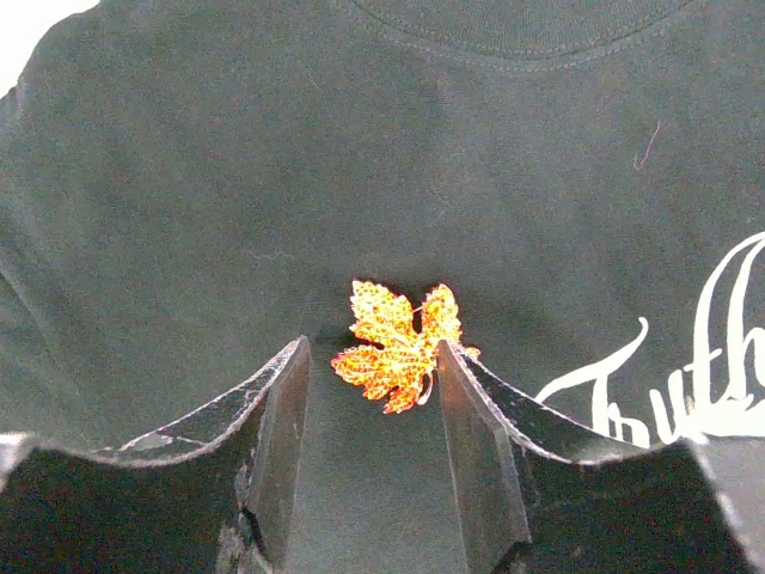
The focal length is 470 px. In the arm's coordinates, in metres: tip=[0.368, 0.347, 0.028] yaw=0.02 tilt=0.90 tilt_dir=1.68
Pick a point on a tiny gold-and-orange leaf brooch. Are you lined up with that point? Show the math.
Tiny gold-and-orange leaf brooch: at (395, 370)
Spot straight below the gripper: (375, 352)
Gap right in the picture ≈ 0.006 m
Gap up in the picture ≈ -0.006 m
Picture right, in the arm's axes = (cos(yaw), sin(yaw)) = (cos(0.02), sin(0.02)) = (1.000, 0.020)
Picture up, in the arm's axes = (-sin(yaw), cos(yaw)) = (-0.020, 1.000)
Move = gap right · picture right + gap up · picture up = 0.006 · (1.000, 0.020) + (-0.006) · (-0.020, 1.000) = (0.006, -0.006) m
Goal = tip + move = (0.368, 0.347) + (0.006, -0.006) = (0.374, 0.341) m
Distance to move = √(0.006² + (-0.006)²) = 0.008 m
Lined up (within 0.02 m)? 0.008 < 0.02, so yes
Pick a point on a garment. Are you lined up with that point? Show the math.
Garment: at (216, 162)
Spot straight below the gripper: (375, 352)
Gap right in the picture ≈ -0.056 m
Gap up in the picture ≈ 0.065 m
Picture right, in the arm's axes = (cos(yaw), sin(yaw)) = (cos(0.02), sin(0.02)) = (1.000, 0.020)
Picture up, in the arm's axes = (-sin(yaw), cos(yaw)) = (-0.020, 1.000)
Move = gap right · picture right + gap up · picture up = -0.056 · (1.000, 0.020) + 0.065 · (-0.020, 1.000) = (-0.057, 0.064) m
Goal = tip + move = (0.368, 0.347) + (-0.057, 0.064) = (0.311, 0.411) m
Distance to move = √((-0.057)² + 0.064²) = 0.086 m
Lined up (within 0.02 m)? 0.086 ≥ 0.02, so no
